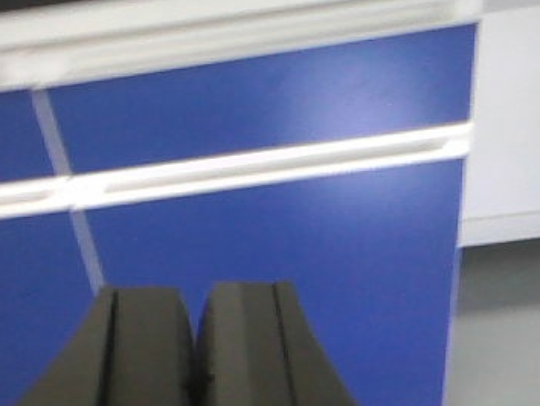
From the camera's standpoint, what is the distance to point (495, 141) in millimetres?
1210

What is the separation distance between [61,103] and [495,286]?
2.914ft

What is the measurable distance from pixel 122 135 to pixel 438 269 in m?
0.39

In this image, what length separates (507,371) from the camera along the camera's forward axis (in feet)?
3.91

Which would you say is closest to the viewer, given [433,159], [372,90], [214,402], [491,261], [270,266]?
[214,402]

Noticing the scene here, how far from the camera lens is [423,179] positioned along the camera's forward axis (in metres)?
0.77

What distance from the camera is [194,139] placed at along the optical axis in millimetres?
695

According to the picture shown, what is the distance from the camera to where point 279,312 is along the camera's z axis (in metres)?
0.11

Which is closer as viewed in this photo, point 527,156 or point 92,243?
point 92,243

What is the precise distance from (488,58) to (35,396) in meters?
1.10

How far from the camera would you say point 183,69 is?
642mm

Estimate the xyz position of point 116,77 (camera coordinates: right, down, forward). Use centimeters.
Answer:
(-13.2, -10.9, 63.9)

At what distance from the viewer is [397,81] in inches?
26.89

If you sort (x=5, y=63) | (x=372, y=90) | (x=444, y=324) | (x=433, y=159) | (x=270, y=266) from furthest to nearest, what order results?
(x=444, y=324), (x=270, y=266), (x=433, y=159), (x=372, y=90), (x=5, y=63)

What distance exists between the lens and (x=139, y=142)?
68.8 cm

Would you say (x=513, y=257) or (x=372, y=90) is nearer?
(x=372, y=90)

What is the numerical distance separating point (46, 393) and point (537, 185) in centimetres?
128.2

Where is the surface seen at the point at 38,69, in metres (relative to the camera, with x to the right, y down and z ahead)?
(-0.196, -0.113, 0.621)

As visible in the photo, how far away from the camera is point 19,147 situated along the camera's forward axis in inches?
26.51

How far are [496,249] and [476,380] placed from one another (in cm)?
27.2

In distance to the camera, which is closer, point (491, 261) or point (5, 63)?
point (5, 63)

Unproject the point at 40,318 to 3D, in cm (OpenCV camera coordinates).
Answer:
(-25.3, 12.8, 82.4)

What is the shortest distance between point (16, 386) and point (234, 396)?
2.909ft
